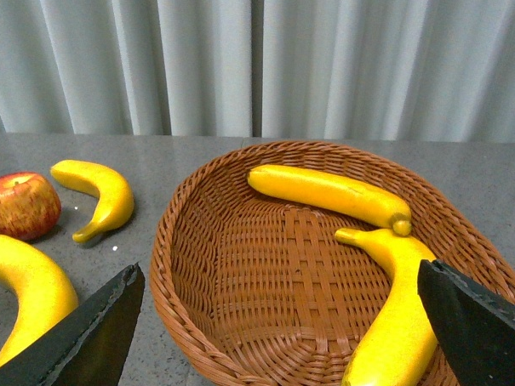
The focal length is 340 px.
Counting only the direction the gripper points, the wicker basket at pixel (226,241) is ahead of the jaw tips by 20cm.
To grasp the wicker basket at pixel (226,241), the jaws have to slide left.
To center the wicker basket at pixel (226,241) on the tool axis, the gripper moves 3cm left and 14cm down.
